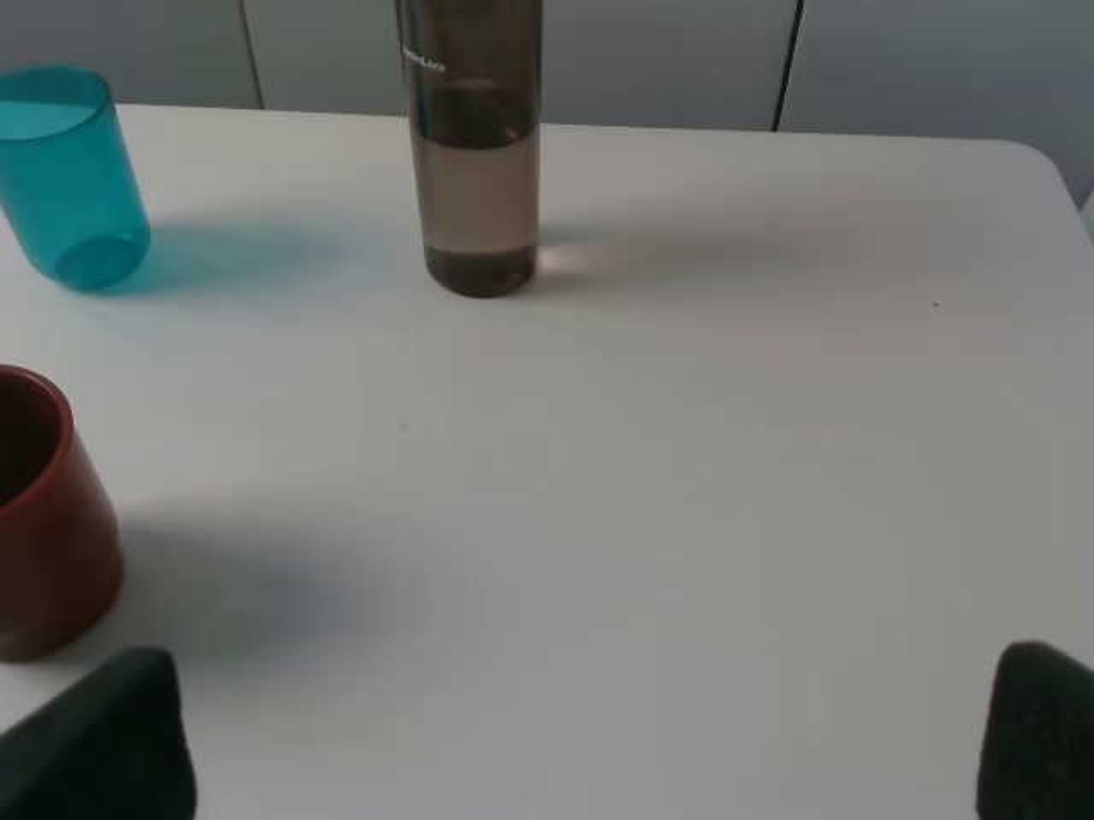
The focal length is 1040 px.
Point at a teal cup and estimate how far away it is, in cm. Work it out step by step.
Position in the image: (69, 176)
Edge pixels: (31, 67), (96, 290)
Span in the image = sqrt((96 - 31)^2 + (290 - 67)^2) = 232 px
Real span: about 11.1 cm
Distance from the camera = focal length * real span / span in the image = 1040 * 11.1 / 232 = 49.8 cm
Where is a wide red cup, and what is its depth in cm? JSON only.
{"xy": [43, 515], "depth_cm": 35.0}
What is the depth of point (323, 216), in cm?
59.1
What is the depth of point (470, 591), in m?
0.42
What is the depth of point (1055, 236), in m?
0.60
